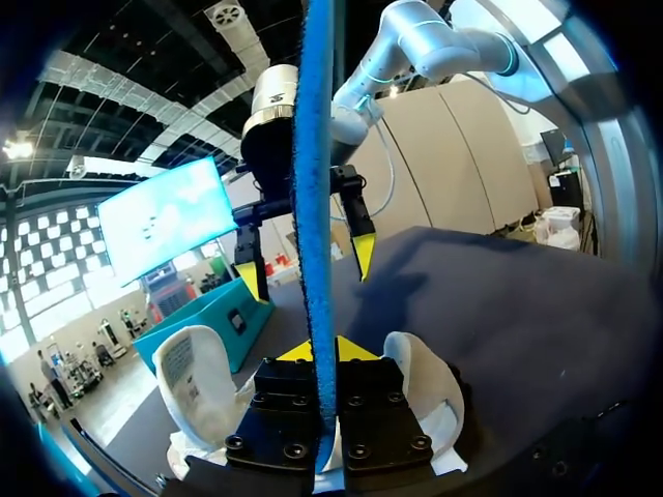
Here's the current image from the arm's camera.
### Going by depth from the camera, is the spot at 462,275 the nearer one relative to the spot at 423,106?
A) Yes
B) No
A

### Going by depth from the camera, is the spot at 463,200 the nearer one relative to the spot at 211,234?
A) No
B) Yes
A

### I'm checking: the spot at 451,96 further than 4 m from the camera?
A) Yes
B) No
B

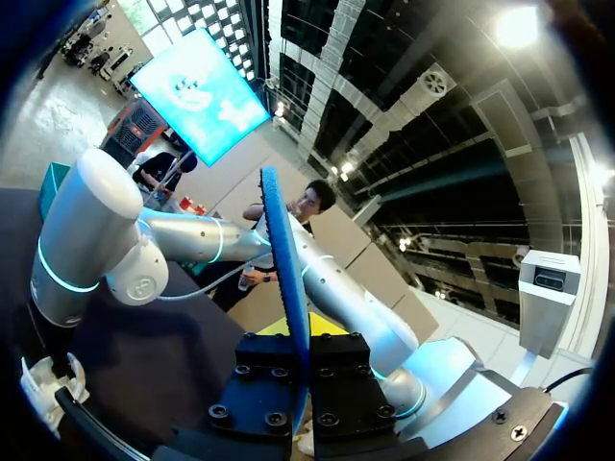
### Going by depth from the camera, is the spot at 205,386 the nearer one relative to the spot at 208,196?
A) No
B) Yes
B

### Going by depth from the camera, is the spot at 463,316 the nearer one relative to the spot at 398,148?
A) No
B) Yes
B

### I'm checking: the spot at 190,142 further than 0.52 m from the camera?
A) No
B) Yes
B

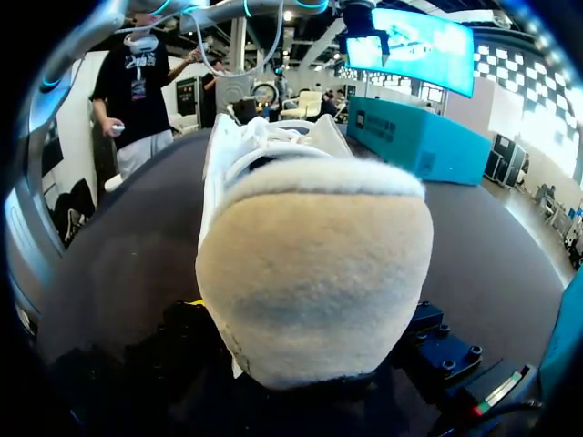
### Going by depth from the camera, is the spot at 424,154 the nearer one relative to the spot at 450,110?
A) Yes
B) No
A

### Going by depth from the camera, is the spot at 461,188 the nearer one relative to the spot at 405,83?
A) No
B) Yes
B

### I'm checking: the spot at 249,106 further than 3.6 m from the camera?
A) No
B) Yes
A

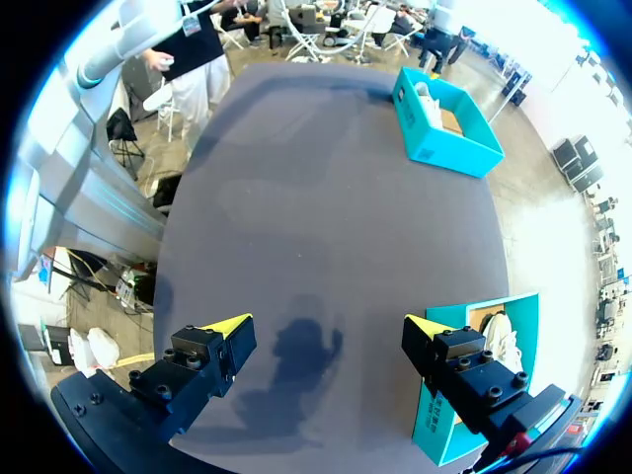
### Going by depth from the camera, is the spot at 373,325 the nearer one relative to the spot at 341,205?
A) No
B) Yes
B

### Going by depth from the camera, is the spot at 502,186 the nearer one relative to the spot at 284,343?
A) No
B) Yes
A

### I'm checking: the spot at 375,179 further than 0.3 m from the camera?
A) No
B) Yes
B

